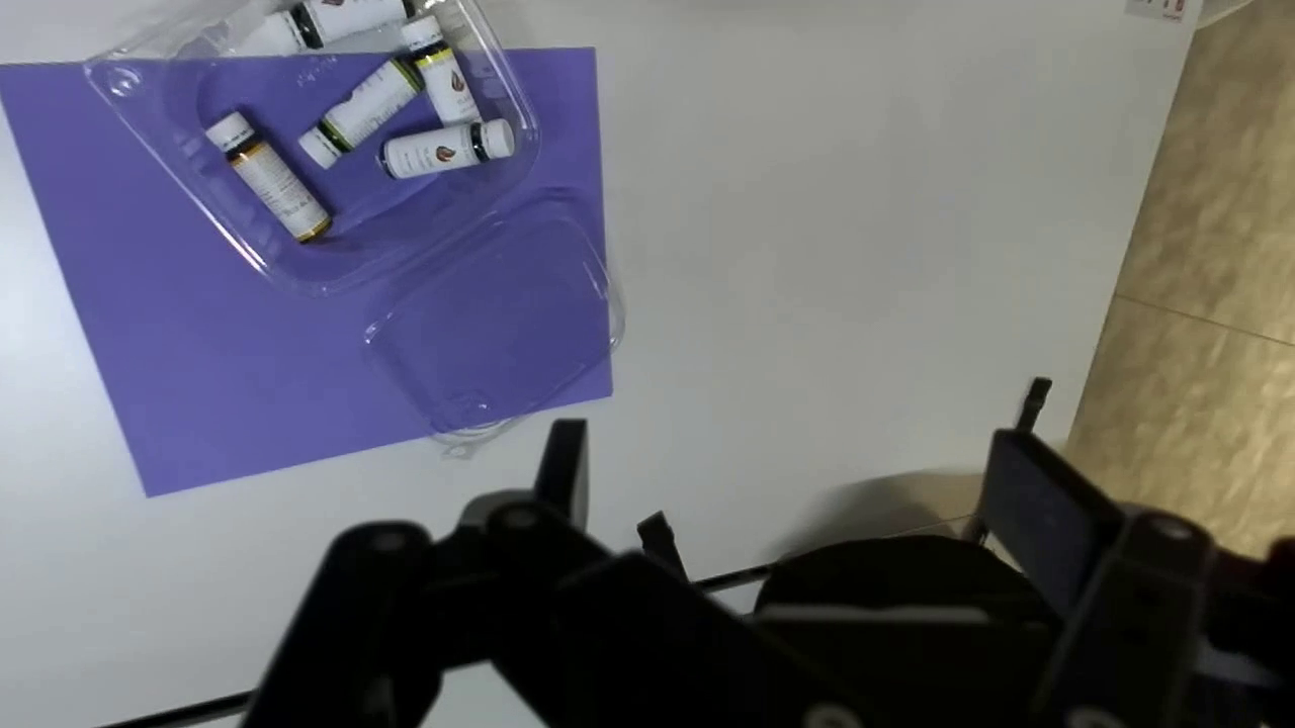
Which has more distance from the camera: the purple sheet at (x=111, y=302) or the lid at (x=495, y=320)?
The lid
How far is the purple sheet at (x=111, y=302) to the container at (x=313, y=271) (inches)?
4.3 in
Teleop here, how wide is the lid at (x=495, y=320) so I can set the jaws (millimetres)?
175 mm
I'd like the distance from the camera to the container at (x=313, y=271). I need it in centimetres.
47.5 cm
